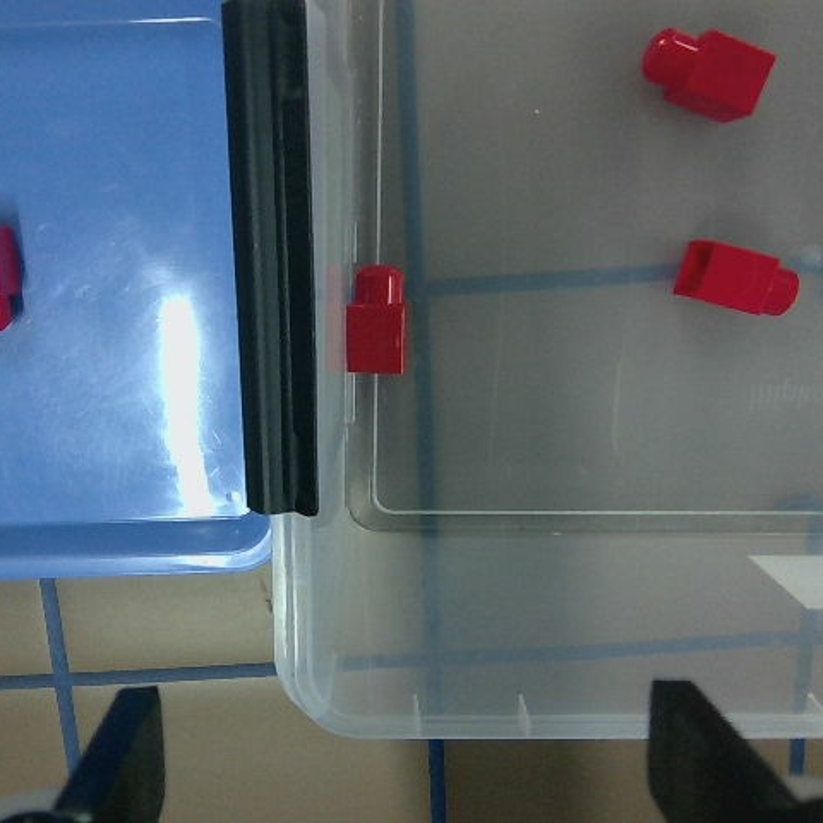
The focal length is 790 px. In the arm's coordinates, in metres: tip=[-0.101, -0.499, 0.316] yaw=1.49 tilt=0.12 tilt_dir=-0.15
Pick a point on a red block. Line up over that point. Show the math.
Red block: at (714, 72)
Spot straight below the gripper: (364, 393)
Offset right in the image: about 0.177 m
Offset up in the image: about 0.170 m
Image right, in the arm's axes = (cos(yaw), sin(yaw)) = (cos(1.49), sin(1.49)) = (0.081, 0.997)
Image up, in the arm's axes = (-sin(yaw), cos(yaw)) = (-0.997, 0.081)
Move = offset right * image right + offset up * image up = 0.177 * (0.081, 0.997) + 0.170 * (-0.997, 0.081) = (-0.155, 0.190) m
Goal = tip + move = (-0.101, -0.499) + (-0.155, 0.190) = (-0.256, -0.309) m
Length of the move = sqrt((-0.155)^2 + 0.190^2) = 0.245 m
Lined up before the move (within 0.02 m)? 0.245 >= 0.02, so no
